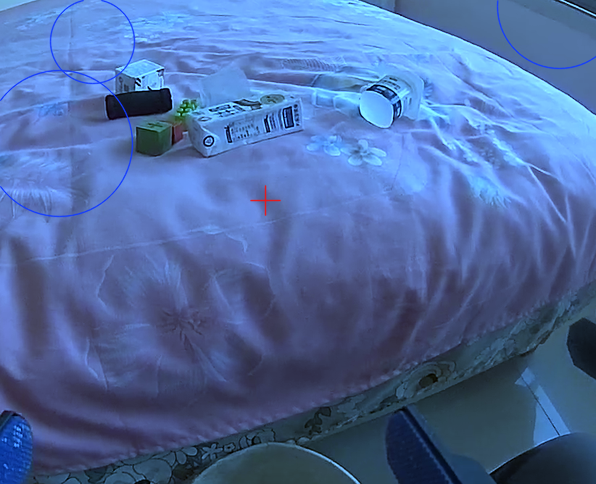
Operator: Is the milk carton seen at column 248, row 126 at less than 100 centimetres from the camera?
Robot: yep
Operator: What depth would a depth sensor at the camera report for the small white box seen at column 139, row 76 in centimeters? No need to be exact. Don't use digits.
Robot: fifty-four centimetres
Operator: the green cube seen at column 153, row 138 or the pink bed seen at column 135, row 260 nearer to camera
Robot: the pink bed
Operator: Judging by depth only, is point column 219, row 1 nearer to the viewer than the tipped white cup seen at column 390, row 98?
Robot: nope
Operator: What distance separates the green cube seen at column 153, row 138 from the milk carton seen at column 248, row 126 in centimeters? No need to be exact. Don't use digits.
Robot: ten centimetres
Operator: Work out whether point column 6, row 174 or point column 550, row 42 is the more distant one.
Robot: point column 550, row 42
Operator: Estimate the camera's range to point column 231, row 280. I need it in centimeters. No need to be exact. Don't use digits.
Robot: thirty-four centimetres
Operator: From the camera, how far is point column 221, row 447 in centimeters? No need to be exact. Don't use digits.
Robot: forty-five centimetres
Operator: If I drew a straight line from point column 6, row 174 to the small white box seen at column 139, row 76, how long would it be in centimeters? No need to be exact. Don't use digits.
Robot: twenty-three centimetres
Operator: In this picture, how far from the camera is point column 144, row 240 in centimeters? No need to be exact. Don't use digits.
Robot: thirty-four centimetres
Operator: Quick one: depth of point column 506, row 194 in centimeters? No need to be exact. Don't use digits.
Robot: forty-five centimetres
